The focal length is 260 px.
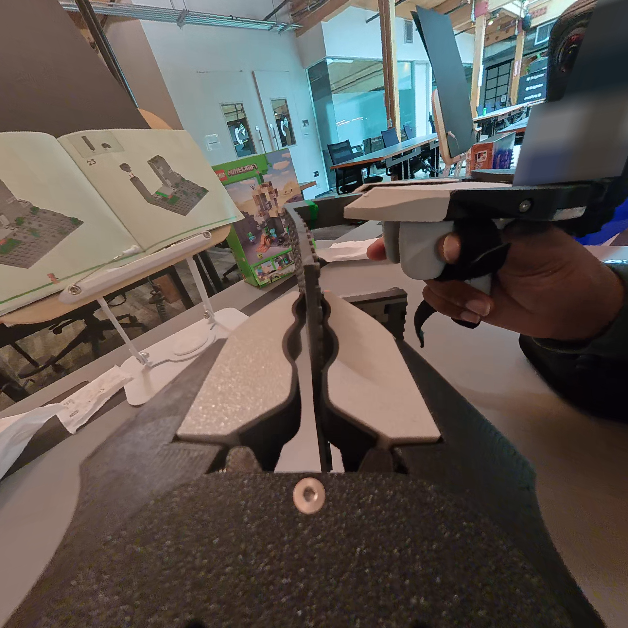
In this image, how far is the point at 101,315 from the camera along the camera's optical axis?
2753 mm

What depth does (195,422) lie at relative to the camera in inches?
2.58

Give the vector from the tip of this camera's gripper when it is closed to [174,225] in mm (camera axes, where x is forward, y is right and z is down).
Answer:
(256, -210, -125)

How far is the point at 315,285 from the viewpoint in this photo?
0.303 feet

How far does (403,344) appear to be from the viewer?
9.4cm

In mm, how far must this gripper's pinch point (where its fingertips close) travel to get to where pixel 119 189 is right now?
387

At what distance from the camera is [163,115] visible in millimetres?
4120

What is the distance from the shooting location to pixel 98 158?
0.358 m

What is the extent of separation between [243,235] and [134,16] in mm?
4962

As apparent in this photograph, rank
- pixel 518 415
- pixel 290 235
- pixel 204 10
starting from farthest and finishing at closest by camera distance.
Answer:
pixel 204 10 → pixel 518 415 → pixel 290 235

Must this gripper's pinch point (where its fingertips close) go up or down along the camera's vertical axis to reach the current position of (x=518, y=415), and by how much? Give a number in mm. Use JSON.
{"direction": "down", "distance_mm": 103}

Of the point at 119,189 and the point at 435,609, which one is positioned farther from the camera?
the point at 119,189

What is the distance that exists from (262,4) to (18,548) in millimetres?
6670

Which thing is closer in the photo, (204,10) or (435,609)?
(435,609)

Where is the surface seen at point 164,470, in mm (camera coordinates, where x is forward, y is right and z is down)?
(56, -32, 33)

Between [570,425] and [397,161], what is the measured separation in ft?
11.715

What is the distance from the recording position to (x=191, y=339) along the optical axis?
47.9cm

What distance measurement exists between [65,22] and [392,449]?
67.0 cm

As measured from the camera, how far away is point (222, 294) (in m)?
0.661

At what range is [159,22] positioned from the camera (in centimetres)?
363.5

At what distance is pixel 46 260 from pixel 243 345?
363 millimetres

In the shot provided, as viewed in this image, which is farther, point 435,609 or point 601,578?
point 601,578

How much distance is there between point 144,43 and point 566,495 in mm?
5763

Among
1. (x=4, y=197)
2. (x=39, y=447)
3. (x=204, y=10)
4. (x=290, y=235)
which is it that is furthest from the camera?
(x=204, y=10)

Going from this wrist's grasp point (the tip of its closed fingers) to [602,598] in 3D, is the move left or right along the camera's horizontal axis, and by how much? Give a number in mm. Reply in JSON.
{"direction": "right", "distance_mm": 162}

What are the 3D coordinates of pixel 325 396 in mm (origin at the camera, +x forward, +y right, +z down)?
(73, 3, 23)

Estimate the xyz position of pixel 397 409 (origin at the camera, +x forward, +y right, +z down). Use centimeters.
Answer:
(7.0, 2.2, 2.5)
